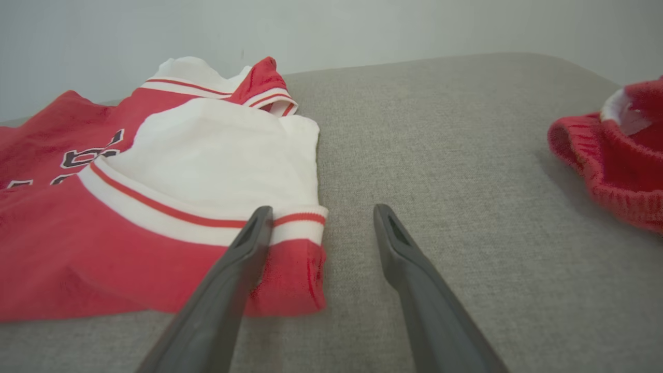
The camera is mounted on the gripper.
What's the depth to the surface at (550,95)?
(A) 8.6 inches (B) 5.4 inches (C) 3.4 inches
(A)

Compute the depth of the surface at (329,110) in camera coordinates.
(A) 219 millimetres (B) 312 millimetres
(A)

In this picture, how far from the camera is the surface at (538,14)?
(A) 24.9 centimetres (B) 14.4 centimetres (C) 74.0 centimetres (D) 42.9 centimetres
(D)

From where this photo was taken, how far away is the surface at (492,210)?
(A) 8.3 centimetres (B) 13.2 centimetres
(B)

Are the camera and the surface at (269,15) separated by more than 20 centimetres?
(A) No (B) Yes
(B)

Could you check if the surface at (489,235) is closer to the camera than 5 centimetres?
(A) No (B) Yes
(A)

